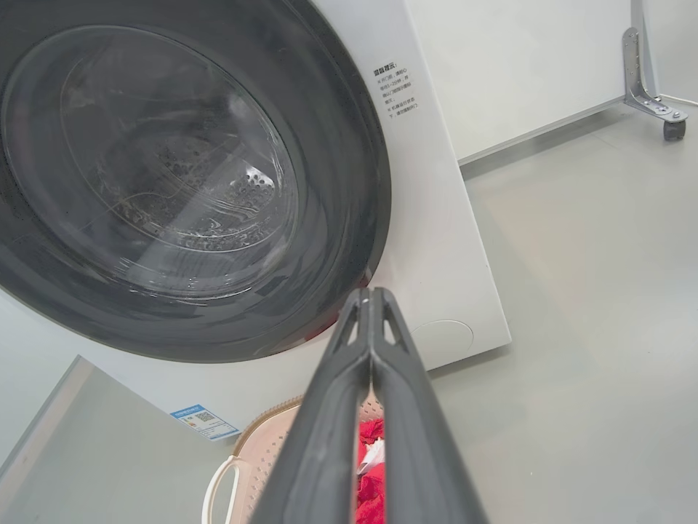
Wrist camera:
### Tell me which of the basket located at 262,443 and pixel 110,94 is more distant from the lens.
Probably the basket located at 262,443.

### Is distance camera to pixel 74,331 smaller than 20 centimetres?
No

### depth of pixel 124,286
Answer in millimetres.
Approximately 477 millimetres.

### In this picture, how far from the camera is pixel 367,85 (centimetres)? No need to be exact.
Roughly 34 centimetres from the viewpoint.

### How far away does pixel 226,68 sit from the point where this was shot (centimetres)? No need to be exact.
I'd estimate 34 centimetres.

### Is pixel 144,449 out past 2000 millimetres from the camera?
No

